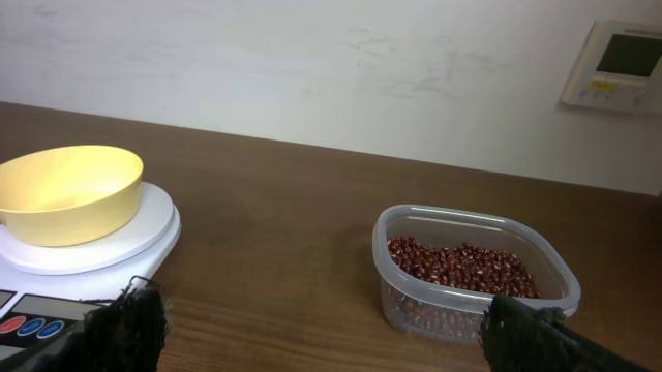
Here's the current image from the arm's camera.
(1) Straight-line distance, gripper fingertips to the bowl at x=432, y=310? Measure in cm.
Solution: 19.4
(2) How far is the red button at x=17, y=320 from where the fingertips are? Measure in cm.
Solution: 27.6
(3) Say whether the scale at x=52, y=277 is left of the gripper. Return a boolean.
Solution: true
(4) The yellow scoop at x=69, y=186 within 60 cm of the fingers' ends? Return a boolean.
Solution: true
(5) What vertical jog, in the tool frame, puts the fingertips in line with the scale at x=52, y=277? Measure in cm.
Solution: 11.0 down
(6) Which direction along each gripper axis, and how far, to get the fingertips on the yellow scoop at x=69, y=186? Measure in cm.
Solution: 26.6 to the left; 7.1 down; 23.5 forward
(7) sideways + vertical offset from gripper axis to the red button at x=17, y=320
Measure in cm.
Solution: 22.6 to the left; 11.8 down
